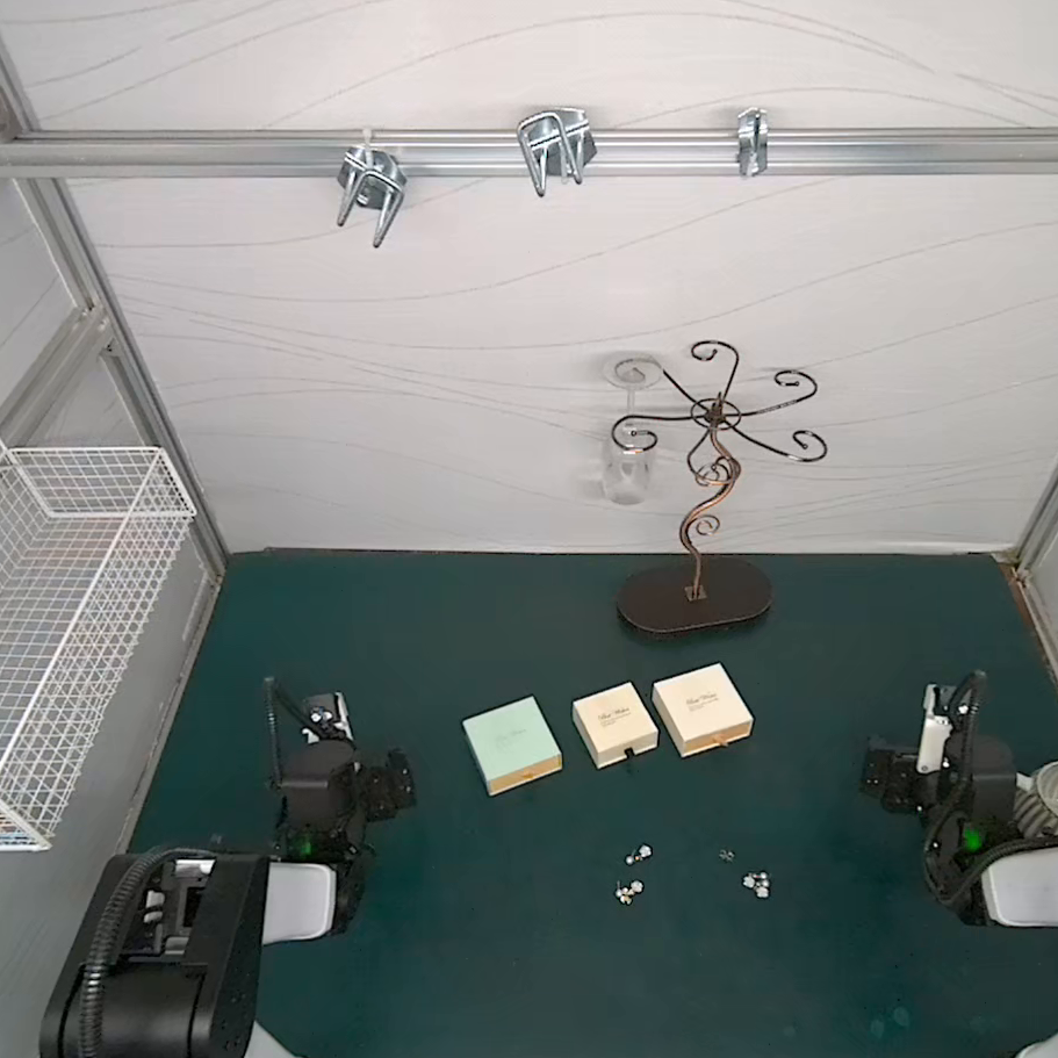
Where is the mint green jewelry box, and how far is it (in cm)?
(512, 745), 99.8 cm
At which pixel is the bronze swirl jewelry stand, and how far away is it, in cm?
(719, 446), 98.8 cm
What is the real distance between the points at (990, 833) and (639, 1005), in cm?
37.9
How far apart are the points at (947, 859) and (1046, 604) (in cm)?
67.8
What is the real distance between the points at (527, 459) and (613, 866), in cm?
55.9
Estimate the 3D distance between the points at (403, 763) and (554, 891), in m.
0.219
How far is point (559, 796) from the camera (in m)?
1.002
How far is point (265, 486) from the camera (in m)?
1.170
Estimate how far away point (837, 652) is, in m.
1.147
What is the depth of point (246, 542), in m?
1.257
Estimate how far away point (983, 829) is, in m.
0.762
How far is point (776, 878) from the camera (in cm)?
92.5
